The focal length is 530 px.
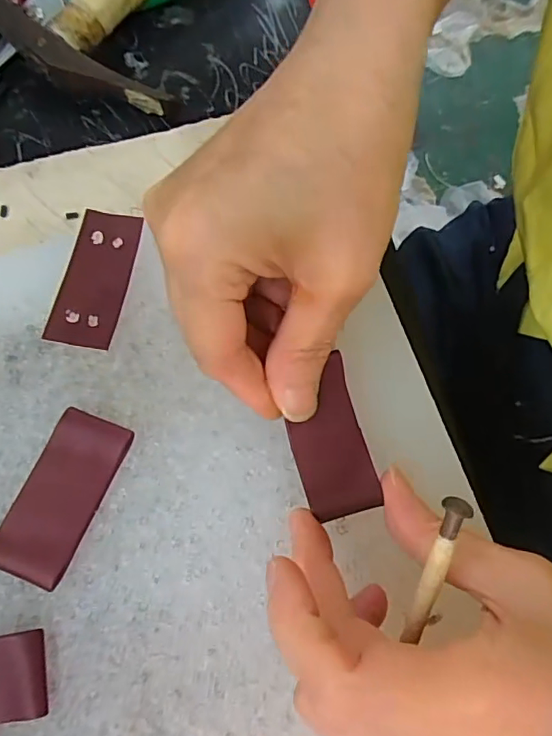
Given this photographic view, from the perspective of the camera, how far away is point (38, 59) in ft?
0.93

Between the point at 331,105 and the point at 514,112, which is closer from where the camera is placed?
the point at 331,105

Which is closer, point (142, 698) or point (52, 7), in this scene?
point (142, 698)

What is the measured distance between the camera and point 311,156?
0.479 feet

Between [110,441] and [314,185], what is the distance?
0.391ft

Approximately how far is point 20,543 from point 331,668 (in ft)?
0.40

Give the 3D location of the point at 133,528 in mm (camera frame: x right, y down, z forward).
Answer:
(-53, 60, 196)

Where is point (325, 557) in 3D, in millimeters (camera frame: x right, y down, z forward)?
(16, 62, 170)

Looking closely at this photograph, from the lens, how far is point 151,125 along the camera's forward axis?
0.30 meters

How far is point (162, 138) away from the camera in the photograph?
0.27m

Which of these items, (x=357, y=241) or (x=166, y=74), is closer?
(x=357, y=241)

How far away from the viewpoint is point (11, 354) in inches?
8.48

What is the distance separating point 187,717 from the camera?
17.8 centimetres

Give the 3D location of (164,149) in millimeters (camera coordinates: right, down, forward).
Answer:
(-55, -108, 265)

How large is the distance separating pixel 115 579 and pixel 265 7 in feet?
1.06

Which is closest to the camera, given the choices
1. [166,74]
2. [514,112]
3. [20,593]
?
[20,593]

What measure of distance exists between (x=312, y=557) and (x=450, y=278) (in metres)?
0.25

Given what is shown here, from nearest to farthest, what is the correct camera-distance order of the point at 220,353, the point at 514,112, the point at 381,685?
1. the point at 381,685
2. the point at 220,353
3. the point at 514,112

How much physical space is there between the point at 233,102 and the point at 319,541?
0.804ft

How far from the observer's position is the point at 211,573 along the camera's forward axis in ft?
0.63

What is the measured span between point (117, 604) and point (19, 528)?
0.04m

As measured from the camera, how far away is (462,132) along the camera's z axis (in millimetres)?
1233

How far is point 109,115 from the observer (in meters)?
0.30
